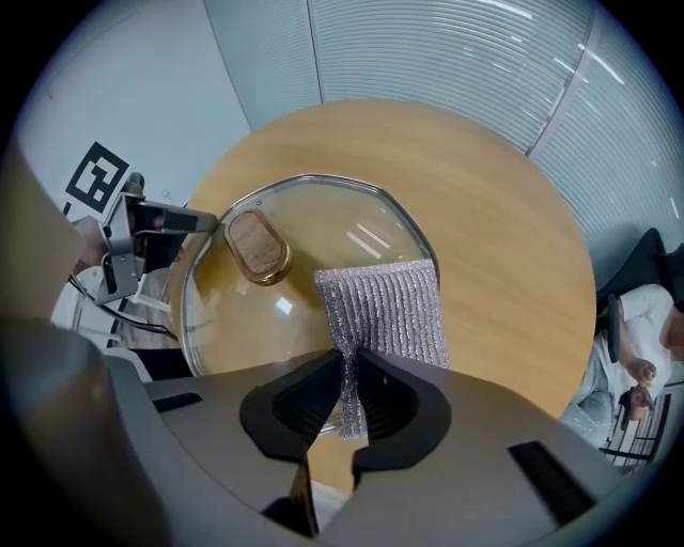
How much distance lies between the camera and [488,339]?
12.4 cm

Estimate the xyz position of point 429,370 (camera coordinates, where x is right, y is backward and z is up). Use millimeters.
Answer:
(44, -74, -52)

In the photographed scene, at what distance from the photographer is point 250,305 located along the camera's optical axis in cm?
15.2

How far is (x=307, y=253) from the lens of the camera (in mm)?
170

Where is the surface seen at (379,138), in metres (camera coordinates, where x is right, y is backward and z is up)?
(0.065, -0.269, 0.278)

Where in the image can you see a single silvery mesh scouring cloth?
(386, 311)

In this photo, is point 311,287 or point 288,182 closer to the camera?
point 311,287

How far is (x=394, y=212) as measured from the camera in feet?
0.595

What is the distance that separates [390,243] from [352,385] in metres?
0.138

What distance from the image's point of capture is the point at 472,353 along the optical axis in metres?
0.121

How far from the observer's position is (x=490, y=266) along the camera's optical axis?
152 mm

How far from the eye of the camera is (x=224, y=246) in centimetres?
18.3

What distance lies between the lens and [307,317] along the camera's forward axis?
0.475ft

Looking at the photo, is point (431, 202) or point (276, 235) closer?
point (276, 235)

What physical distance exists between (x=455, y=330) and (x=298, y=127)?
52.9 centimetres

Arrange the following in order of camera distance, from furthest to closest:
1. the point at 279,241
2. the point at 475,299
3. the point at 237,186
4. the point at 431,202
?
the point at 237,186, the point at 431,202, the point at 475,299, the point at 279,241

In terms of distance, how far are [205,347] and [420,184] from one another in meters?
0.349

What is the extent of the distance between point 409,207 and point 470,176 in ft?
0.529
